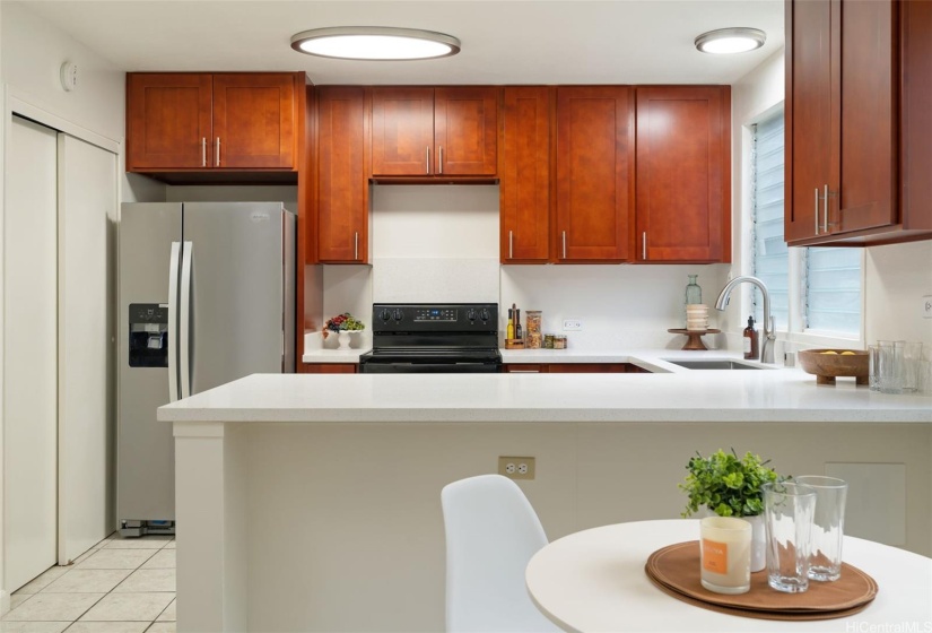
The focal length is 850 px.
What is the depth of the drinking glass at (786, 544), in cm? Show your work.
Opposite edges: (789, 481), (789, 593)
True size ≈ 18.2 cm
Apparent size = 593 - 481 = 112 px
Distance = focal length × true size / apparent size = 850 × 18.2 / 112 = 138.1 cm
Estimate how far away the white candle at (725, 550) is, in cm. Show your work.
Opposite edges: (725, 517), (725, 594)
True size ≈ 12.5 cm
Apparent size = 594 - 517 = 77 px
Distance = focal length × true size / apparent size = 850 × 12.5 / 77 = 138.0 cm
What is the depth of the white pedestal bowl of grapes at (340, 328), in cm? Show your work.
Opposite edges: (321, 331), (363, 331)
True size ≈ 25.0 cm
Apparent size = 363 - 321 = 42 px
Distance = focal length × true size / apparent size = 850 × 25.0 / 42 = 506.0 cm
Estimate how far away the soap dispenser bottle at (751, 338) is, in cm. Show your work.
Opposite edges: (750, 316), (751, 360)
True size ≈ 22.4 cm
Apparent size = √((751 - 750)² + (360 - 316)²) = 44 px
Distance = focal length × true size / apparent size = 850 × 22.4 / 44 = 432.7 cm
